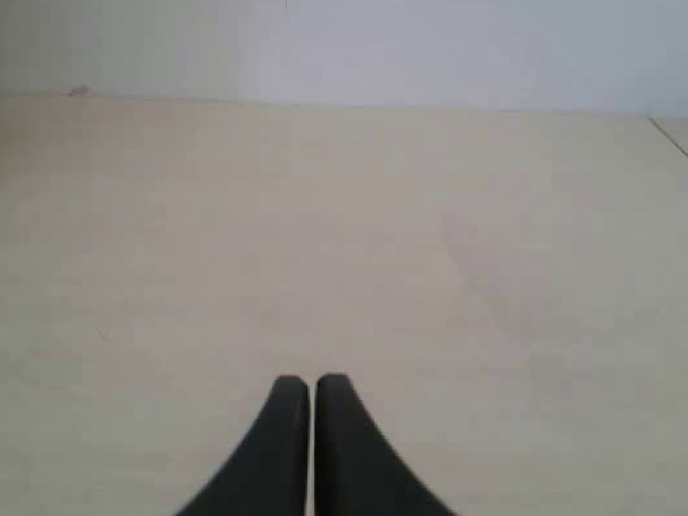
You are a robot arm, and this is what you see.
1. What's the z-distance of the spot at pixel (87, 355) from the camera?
Around 36.5 centimeters
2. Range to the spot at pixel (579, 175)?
Around 58.6 centimeters
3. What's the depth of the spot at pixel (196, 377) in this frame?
Around 35.8 centimeters
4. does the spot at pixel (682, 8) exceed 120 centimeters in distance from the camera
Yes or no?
No
